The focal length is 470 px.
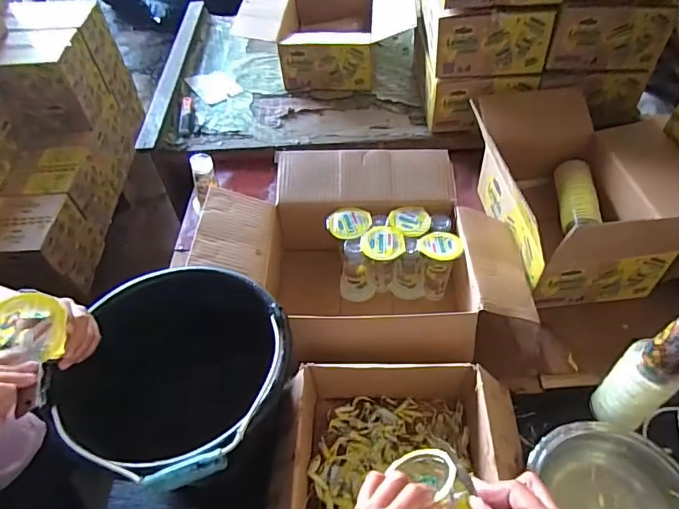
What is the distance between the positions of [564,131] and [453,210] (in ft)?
1.134

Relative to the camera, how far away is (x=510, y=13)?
918mm

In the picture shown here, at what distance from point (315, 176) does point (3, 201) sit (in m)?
1.126

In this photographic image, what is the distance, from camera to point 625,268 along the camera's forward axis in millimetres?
780

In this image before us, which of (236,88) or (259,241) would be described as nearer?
(259,241)

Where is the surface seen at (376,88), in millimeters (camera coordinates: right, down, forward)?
(101, -446, 1260)

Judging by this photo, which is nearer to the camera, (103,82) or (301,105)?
(301,105)

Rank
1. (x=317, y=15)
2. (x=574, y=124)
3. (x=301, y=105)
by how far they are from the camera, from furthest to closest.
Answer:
(x=317, y=15) → (x=301, y=105) → (x=574, y=124)

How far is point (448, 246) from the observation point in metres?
0.797

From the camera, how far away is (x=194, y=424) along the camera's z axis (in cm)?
64.0

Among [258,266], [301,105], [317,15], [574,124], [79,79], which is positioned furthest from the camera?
[79,79]

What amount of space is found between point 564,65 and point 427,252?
0.560m

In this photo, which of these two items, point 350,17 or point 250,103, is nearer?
point 250,103

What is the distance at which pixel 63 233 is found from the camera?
1.533 metres

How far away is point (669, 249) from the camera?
0.756 metres

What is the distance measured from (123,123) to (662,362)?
2.003 m

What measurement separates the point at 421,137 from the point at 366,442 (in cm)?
73.1

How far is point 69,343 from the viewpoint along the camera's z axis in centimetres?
50.9

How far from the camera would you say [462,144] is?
3.649 feet

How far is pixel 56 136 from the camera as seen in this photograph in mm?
1839

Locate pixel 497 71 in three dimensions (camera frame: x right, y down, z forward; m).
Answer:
(0.350, -0.403, 1.020)

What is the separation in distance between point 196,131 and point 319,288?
56.3 cm

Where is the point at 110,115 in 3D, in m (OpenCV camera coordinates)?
(-0.882, -0.538, 1.876)
